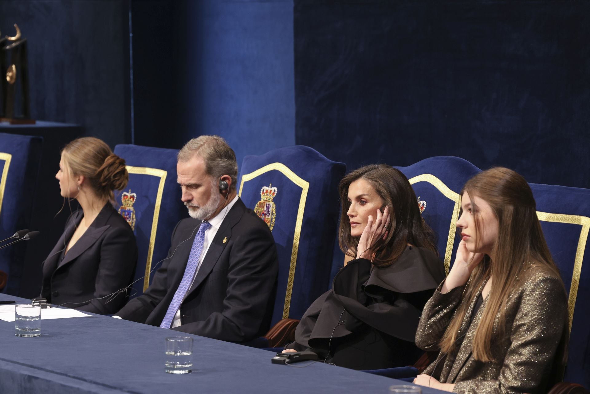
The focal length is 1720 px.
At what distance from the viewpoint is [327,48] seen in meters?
8.65

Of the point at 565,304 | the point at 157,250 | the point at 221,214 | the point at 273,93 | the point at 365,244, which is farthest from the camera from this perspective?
the point at 273,93

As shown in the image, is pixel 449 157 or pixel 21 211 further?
pixel 21 211

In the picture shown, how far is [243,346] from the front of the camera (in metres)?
4.41

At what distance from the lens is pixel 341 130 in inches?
336

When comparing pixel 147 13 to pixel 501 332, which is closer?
pixel 501 332

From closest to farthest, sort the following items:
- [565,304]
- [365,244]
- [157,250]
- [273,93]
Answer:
[565,304] < [365,244] < [157,250] < [273,93]

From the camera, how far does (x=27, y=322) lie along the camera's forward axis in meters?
4.60

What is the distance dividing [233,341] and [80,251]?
1457mm

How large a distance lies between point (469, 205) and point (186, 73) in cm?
815

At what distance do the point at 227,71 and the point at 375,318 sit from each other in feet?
23.2

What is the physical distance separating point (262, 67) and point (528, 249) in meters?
7.23

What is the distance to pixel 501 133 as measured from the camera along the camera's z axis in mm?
7301

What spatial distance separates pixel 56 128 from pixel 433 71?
3.35 metres

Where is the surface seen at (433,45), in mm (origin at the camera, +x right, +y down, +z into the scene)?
(622, -681, 7746)

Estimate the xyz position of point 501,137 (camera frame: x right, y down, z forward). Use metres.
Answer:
(0.87, -0.25, 7.30)

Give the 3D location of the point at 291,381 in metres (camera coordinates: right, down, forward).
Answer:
(-0.01, 0.39, 3.67)

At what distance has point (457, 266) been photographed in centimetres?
475

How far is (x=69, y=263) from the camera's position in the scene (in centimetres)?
725

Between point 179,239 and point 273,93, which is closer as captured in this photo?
point 179,239

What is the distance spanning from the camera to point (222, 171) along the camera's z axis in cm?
639

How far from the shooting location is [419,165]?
238 inches

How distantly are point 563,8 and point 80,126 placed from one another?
15.0 ft
